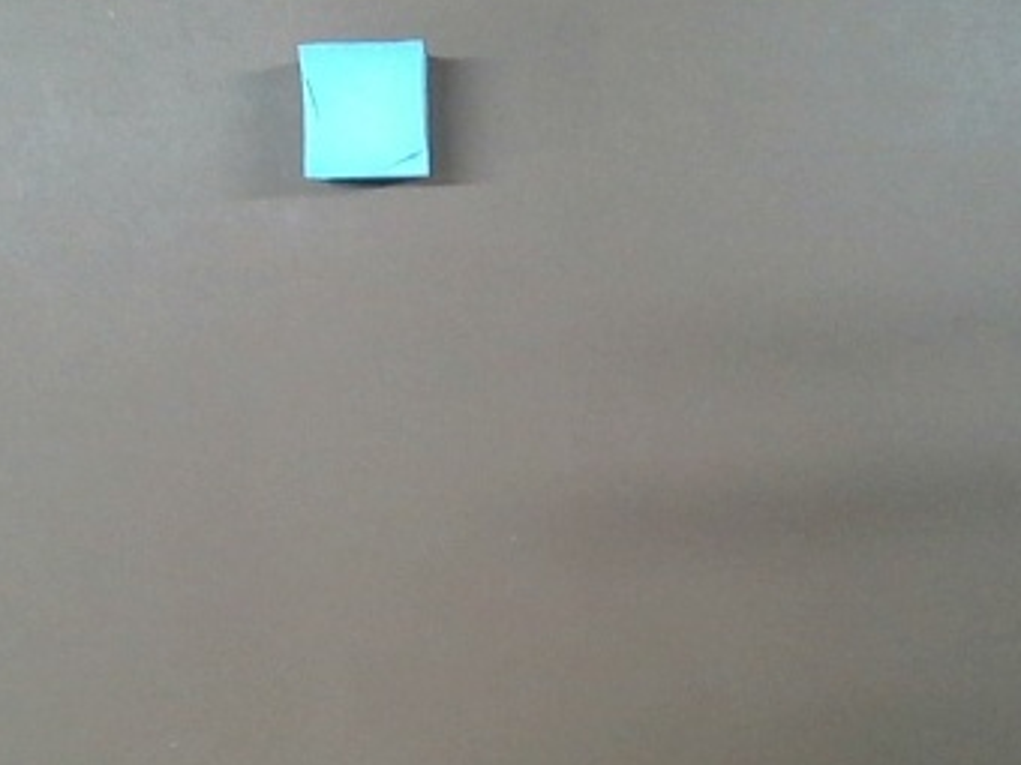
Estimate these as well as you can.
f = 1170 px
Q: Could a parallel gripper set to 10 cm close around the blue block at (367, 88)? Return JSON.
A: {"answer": true}
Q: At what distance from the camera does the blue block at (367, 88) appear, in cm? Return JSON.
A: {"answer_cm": 54.4}
